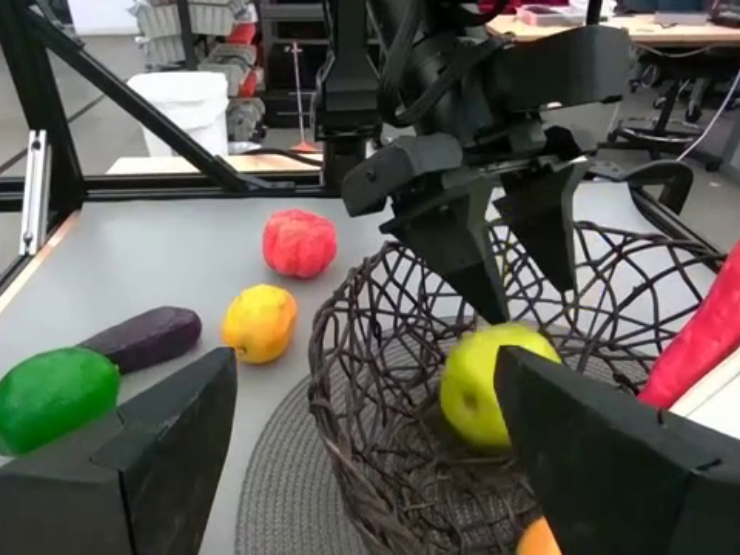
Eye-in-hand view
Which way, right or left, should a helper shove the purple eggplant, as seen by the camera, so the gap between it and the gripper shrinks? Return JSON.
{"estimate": "right"}
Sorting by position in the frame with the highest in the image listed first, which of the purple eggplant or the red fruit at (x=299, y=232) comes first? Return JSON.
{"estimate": "the red fruit"}
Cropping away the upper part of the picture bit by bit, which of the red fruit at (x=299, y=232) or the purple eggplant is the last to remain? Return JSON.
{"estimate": "the purple eggplant"}
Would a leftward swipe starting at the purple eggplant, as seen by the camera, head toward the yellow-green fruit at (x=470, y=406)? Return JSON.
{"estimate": "no"}
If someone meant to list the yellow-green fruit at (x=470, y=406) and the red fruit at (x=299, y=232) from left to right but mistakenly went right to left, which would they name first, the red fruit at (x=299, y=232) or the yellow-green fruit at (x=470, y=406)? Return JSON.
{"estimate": "the yellow-green fruit"}
